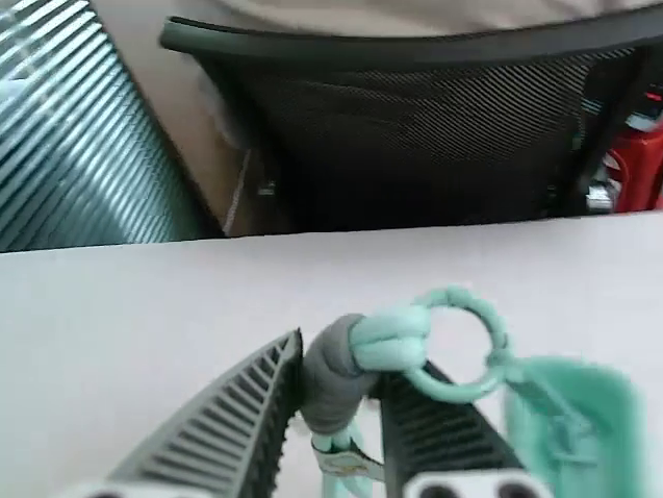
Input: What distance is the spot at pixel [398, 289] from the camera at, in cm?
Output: 40.0 cm
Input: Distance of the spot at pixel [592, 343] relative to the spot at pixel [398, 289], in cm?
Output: 14.9 cm
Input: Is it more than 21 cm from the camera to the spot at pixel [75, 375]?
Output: yes
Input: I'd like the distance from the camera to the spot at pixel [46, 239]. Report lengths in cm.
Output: 83.2 cm
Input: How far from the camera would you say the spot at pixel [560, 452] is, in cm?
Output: 28.3 cm
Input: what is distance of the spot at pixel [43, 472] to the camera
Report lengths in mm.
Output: 317 mm
